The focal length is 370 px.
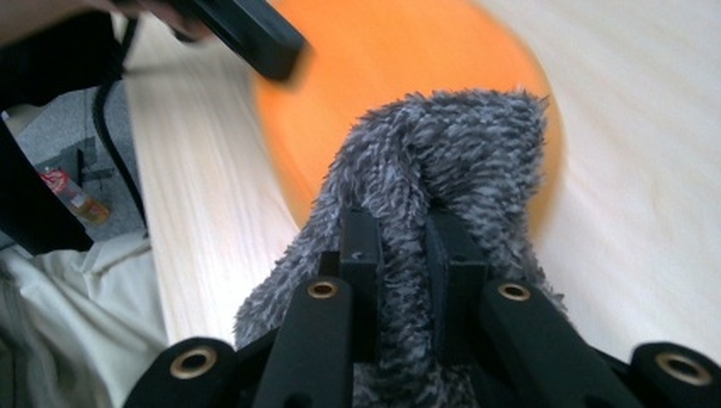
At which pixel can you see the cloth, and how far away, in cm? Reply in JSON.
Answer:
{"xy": [442, 143], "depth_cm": 9.4}

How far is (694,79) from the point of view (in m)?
0.22

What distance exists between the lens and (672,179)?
185 millimetres

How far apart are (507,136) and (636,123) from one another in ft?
0.54

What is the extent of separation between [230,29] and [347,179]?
6.6 cm

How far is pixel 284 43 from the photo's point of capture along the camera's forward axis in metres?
0.11

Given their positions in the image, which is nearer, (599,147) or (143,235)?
(599,147)

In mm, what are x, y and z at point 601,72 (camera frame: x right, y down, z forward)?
(151, -83, 230)

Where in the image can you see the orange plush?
[383, 70]

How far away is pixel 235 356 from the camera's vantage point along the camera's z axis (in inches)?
2.35

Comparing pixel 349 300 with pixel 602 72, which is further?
pixel 602 72

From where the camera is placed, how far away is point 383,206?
91 mm

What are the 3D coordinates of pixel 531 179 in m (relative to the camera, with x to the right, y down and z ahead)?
(0.044, -0.006, 0.095)

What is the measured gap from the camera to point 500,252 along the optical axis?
3.52 inches

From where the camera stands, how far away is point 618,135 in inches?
8.01

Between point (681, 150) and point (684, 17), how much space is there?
0.12 m

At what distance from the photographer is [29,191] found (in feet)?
1.24

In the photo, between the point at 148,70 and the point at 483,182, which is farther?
the point at 148,70

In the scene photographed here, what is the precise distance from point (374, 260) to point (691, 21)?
0.30 m
